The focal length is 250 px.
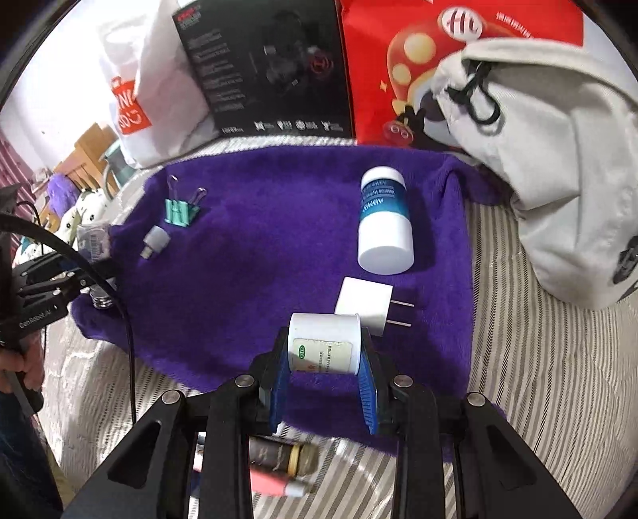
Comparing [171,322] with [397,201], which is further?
[171,322]

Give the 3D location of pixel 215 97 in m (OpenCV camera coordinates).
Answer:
(-0.149, -0.240, 0.249)

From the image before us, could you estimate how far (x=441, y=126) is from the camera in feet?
0.592

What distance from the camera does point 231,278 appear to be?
0.184m

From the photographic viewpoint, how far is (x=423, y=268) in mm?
162

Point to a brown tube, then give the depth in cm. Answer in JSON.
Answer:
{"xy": [279, 457], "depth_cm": 11.2}

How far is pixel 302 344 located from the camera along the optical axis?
0.319 ft

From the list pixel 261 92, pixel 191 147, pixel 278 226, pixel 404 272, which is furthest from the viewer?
pixel 191 147

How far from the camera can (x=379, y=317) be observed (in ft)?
0.416

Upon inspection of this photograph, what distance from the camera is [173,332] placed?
0.551 feet

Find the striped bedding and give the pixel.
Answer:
(538,379)

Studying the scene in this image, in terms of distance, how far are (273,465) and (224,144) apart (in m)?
0.383

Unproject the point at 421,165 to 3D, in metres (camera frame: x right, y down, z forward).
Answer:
(0.079, -0.087, 0.175)

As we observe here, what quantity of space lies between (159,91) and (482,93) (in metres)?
0.359

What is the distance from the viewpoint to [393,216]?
0.145m

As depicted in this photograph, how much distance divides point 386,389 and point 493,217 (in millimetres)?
192

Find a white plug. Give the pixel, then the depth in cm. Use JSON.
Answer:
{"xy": [365, 306], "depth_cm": 13.1}

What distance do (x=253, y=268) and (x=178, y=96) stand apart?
0.939ft

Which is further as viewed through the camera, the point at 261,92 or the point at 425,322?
the point at 261,92

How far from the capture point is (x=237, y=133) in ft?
0.994

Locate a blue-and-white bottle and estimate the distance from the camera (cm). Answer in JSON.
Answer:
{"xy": [385, 221], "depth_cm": 14.4}
